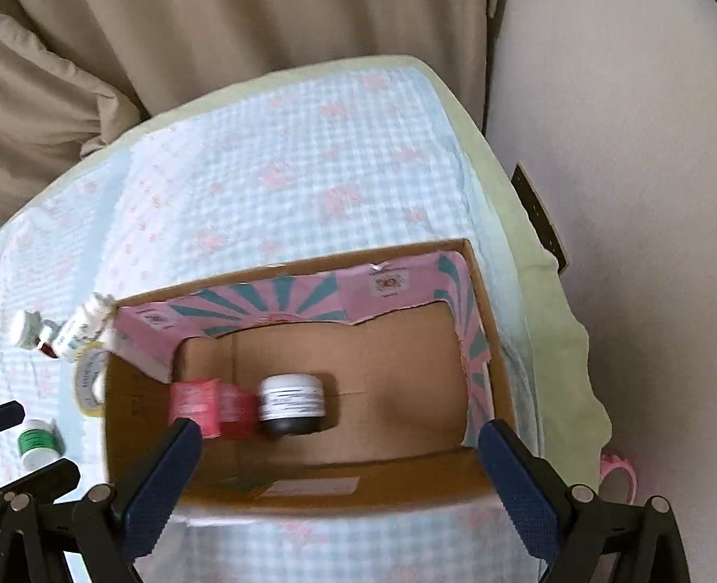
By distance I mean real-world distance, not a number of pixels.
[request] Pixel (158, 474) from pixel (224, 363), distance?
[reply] 0.254 m
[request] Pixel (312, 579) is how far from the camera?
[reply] 0.204 m
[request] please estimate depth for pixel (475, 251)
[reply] 0.318 m
